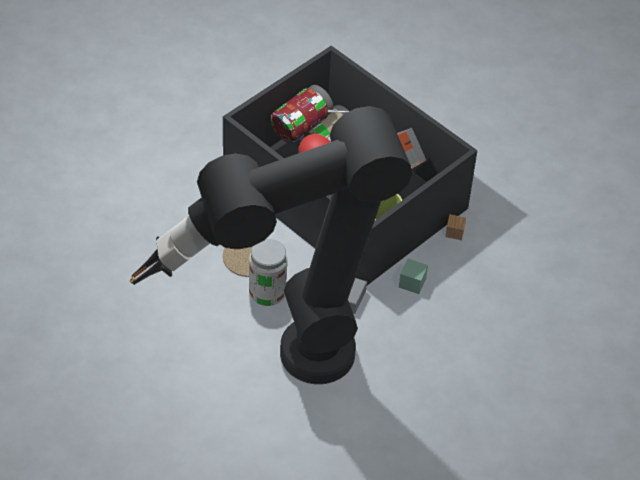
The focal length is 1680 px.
the surface at x=428, y=366 depth value: 312 centimetres
dist the block at x=357, y=294 to the surface at x=302, y=119: 39 centimetres
range to the block at x=357, y=294: 318 centimetres
